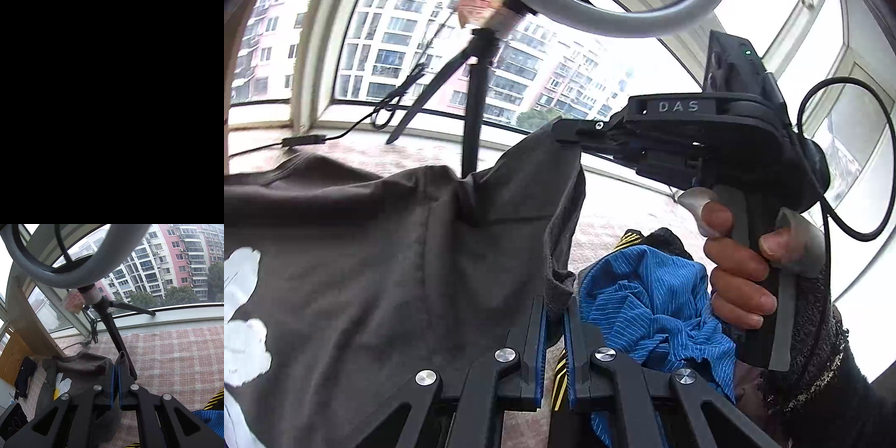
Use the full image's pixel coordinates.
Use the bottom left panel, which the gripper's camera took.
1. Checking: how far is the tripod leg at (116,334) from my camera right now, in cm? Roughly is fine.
20 cm
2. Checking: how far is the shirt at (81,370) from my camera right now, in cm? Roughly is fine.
31 cm
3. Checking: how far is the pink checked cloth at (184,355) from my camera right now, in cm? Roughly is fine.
20 cm
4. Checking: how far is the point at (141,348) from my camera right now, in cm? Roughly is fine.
27 cm
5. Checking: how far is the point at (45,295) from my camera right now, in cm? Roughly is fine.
28 cm
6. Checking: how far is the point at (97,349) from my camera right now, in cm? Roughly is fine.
36 cm
